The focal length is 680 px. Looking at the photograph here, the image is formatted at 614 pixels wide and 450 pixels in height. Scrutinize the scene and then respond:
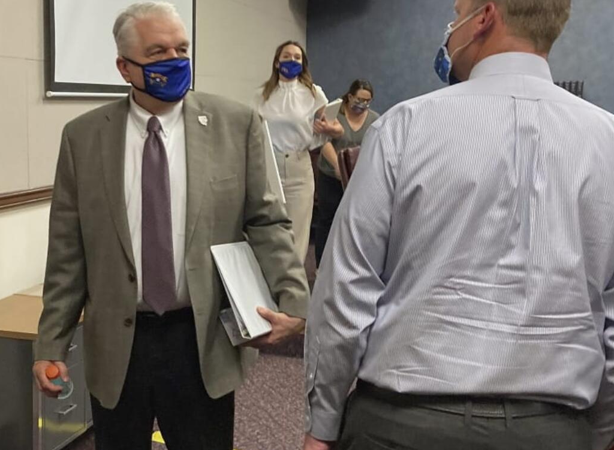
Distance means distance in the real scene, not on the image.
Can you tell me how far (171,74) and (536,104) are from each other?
867 mm

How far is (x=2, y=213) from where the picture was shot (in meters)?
2.76

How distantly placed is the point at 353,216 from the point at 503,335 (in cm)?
30

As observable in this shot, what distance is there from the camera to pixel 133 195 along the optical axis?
60.9 inches

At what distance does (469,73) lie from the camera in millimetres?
1209

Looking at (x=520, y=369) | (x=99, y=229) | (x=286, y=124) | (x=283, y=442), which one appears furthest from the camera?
(x=286, y=124)

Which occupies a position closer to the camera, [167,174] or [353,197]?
[353,197]

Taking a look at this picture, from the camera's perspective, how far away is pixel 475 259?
1024 mm

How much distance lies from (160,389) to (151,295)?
9.0 inches

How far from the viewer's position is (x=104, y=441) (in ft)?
5.34

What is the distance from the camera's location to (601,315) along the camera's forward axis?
43.1 inches

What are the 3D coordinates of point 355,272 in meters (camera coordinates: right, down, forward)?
(0.08, 0.08, 1.11)

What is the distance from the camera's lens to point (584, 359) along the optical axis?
1045mm

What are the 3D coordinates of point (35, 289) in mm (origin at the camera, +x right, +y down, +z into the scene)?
(-1150, 274, 2910)

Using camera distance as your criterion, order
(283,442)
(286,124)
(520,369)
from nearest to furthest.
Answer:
(520,369)
(283,442)
(286,124)

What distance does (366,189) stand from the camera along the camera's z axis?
1.10 m

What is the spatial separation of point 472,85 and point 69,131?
96 cm

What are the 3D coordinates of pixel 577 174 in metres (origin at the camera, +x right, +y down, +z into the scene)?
(0.41, -0.08, 1.03)

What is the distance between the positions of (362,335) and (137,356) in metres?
0.67

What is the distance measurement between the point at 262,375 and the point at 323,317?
229 centimetres

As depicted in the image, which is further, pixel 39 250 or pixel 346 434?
pixel 39 250

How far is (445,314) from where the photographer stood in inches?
40.5

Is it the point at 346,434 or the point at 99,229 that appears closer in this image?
the point at 346,434
